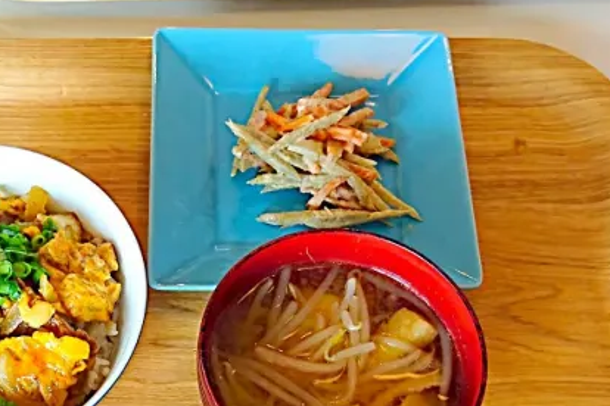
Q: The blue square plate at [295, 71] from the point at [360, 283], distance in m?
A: 0.16 metres
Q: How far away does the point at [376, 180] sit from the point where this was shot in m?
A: 0.53 metres
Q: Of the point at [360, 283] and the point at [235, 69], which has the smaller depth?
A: The point at [360, 283]
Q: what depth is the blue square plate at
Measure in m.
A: 0.56 metres
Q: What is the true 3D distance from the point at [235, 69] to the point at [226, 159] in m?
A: 0.05 metres
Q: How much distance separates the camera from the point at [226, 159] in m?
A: 0.54 metres
